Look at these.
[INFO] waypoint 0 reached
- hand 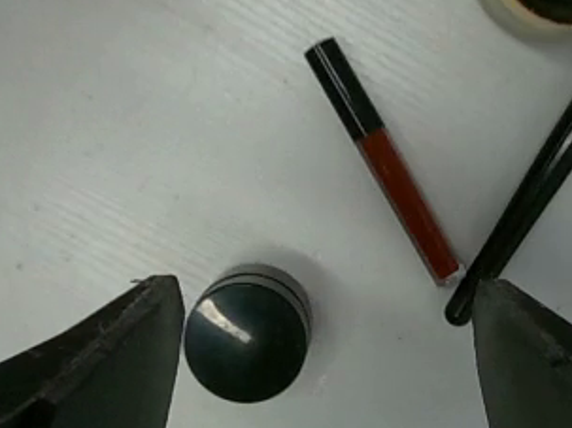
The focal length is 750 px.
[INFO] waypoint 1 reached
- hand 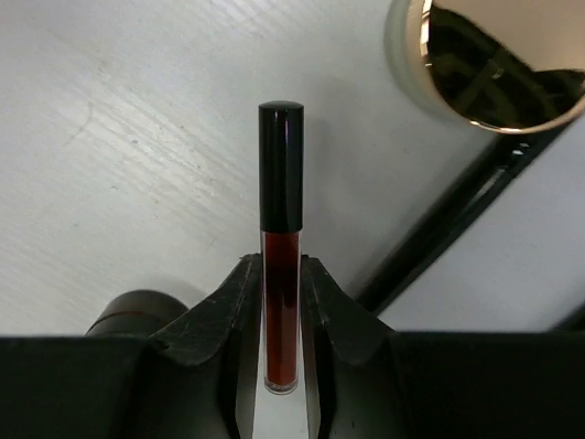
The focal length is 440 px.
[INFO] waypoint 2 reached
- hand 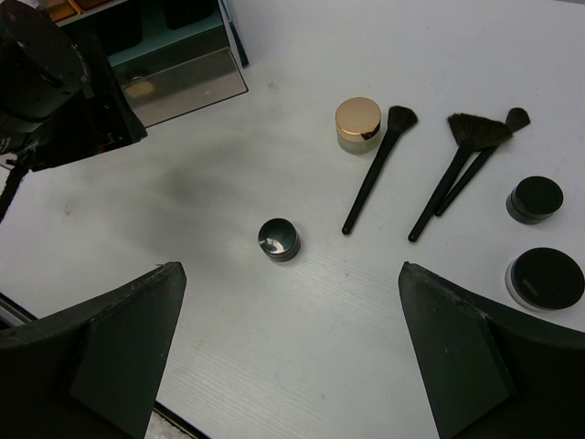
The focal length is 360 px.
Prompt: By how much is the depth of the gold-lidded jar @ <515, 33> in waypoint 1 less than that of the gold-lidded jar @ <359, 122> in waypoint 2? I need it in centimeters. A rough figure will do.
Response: 32 centimetres

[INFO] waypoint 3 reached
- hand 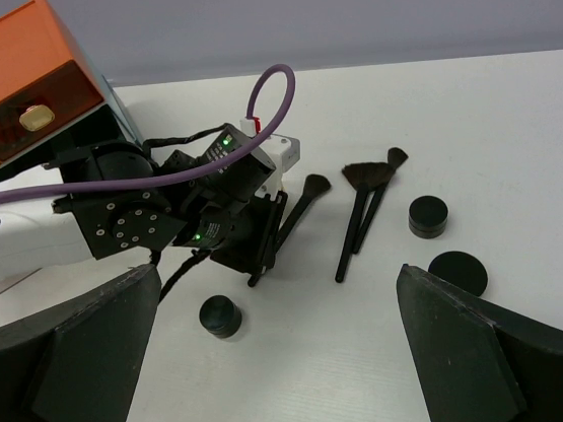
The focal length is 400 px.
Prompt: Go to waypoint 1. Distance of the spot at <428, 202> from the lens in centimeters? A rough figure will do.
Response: ~17 centimetres

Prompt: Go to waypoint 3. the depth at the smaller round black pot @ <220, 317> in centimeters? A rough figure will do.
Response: ~47 centimetres

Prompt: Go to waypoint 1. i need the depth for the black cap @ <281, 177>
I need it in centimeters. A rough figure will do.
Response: ~13 centimetres

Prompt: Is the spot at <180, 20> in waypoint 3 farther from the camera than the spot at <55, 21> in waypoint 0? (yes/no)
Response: yes

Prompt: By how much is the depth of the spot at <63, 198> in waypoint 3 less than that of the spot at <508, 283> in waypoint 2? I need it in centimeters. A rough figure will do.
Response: 10 centimetres

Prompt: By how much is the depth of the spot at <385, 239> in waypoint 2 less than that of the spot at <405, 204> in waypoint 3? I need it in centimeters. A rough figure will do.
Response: 11 centimetres

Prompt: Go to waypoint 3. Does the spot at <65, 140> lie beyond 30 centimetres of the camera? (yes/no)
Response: yes

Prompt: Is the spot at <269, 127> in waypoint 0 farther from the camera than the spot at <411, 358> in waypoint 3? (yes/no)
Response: no

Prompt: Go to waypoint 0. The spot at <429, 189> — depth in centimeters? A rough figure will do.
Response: ~29 centimetres

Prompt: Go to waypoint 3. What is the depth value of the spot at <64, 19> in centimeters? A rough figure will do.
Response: ~78 centimetres

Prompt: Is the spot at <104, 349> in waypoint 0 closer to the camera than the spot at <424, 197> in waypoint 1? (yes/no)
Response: yes

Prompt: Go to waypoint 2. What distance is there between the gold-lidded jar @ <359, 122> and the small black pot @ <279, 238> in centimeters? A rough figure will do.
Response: ~17 centimetres

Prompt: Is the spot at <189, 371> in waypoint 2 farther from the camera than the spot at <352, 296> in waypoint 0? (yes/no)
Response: yes

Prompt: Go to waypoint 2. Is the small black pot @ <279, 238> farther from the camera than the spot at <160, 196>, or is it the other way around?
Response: the spot at <160, 196>

